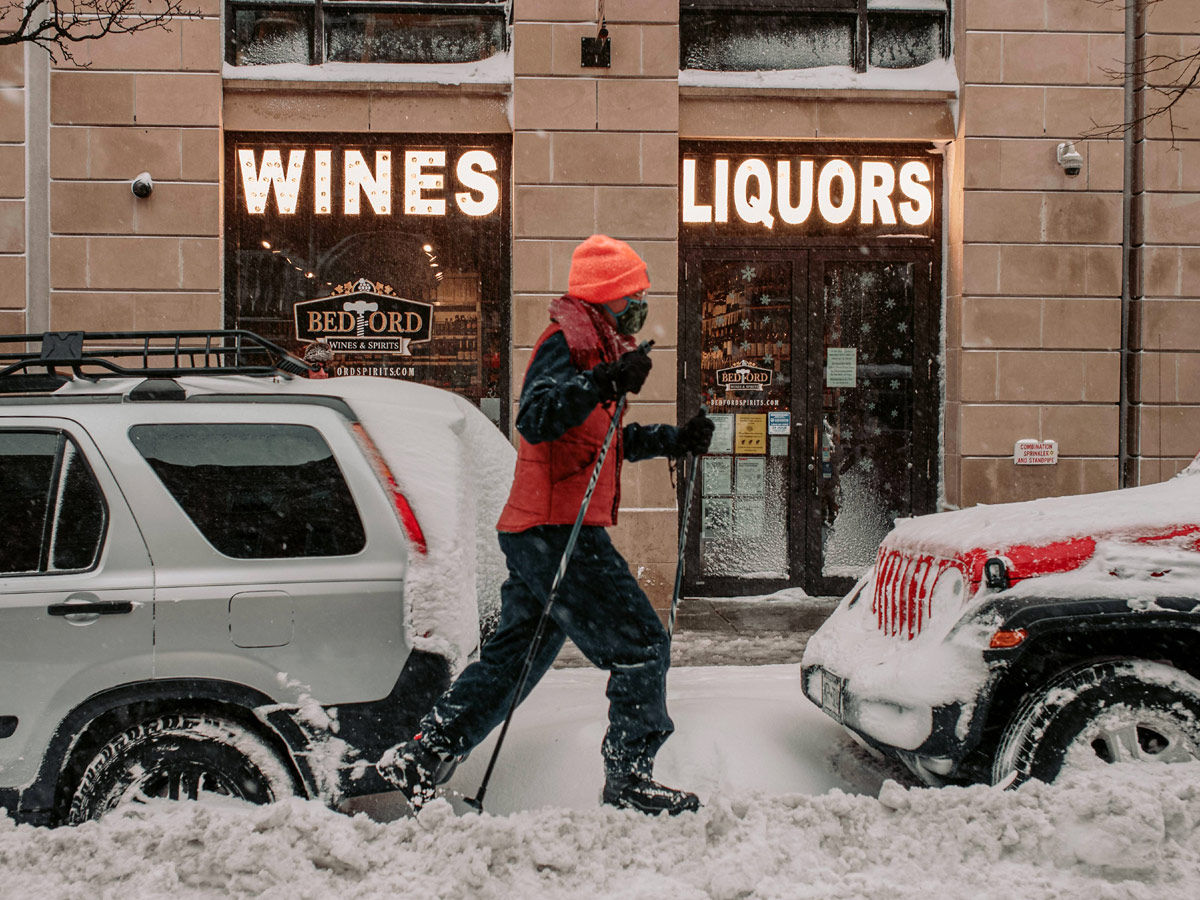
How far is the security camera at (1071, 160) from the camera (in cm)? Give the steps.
Opposite edges: (1059, 143), (1079, 174)
Actual size ≈ 28.9 cm
Apparent size = √((1079 - 1059)² + (174 - 143)²) = 37 px
Focal length ≈ 1020 px
Depth = focal length · actual size / apparent size = 1020 · 28.9 / 37 = 796.7 cm
